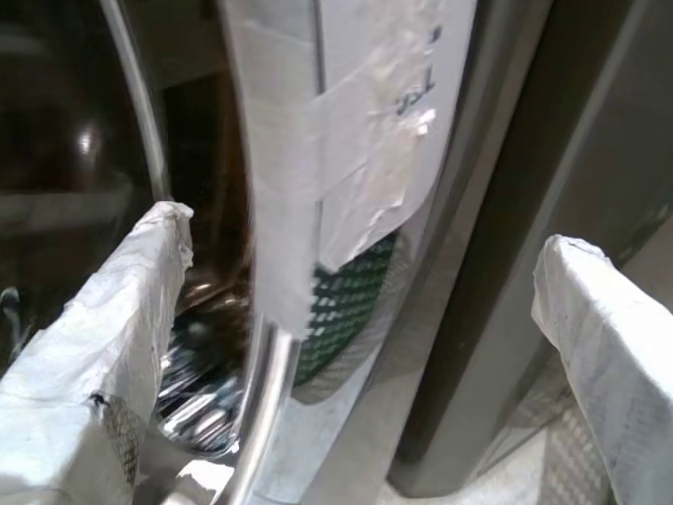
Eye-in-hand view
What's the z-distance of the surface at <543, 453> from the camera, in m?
0.640
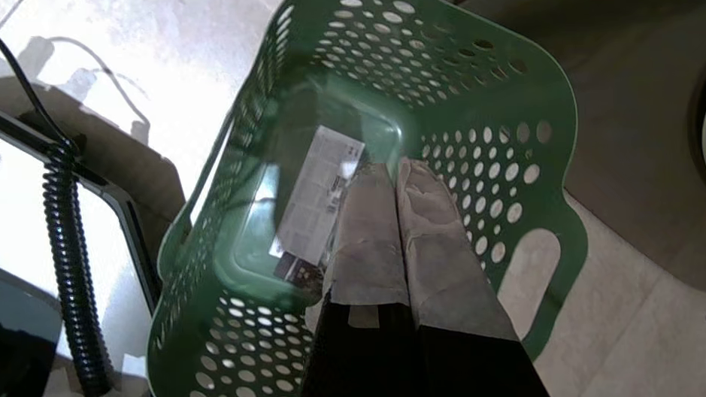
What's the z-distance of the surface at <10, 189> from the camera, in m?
0.387
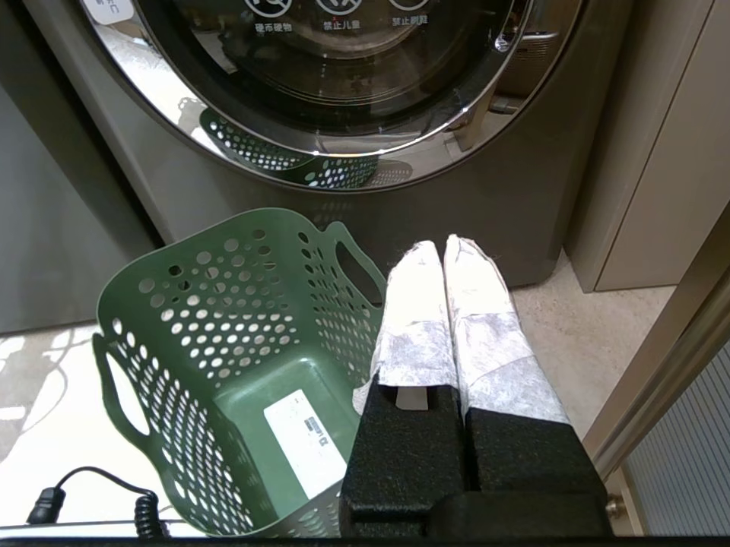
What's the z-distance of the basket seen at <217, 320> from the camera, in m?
0.721
